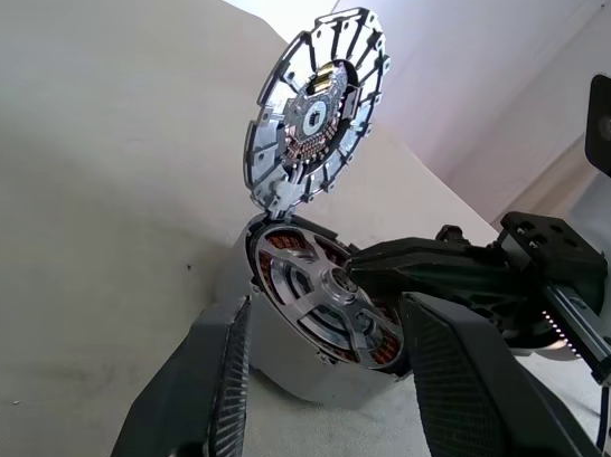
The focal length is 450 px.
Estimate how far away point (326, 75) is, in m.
0.179
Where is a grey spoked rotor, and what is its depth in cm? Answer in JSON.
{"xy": [319, 97], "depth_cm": 18.6}
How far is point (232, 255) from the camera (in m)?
0.182
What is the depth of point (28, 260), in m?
0.150
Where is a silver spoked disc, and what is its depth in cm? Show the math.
Position in the image: (307, 283)
Edge pixels: (271, 227), (381, 368)
Size in pixels = √((381 − 271)² + (368 − 227)²) = 179 px
Physical size ≈ 7.8 cm
Depth = focal length × physical size / size in pixels = 450 × 7.8 / 179 = 19.6 cm
